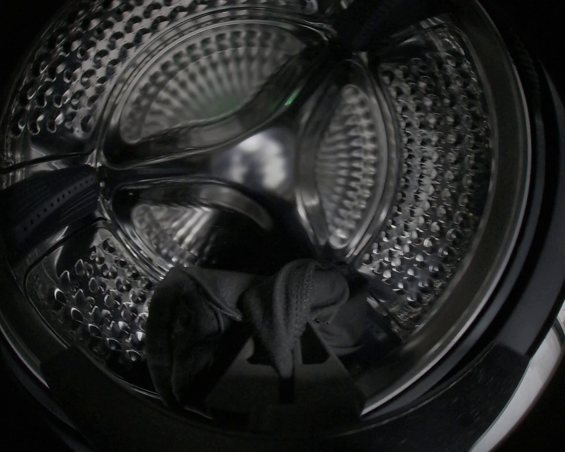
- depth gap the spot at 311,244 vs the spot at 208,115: 9 cm
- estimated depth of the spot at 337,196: 24 cm
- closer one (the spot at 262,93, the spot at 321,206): The spot at 262,93
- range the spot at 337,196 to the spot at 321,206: 4 cm
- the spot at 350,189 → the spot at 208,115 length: 24 cm
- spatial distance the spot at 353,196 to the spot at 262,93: 21 cm
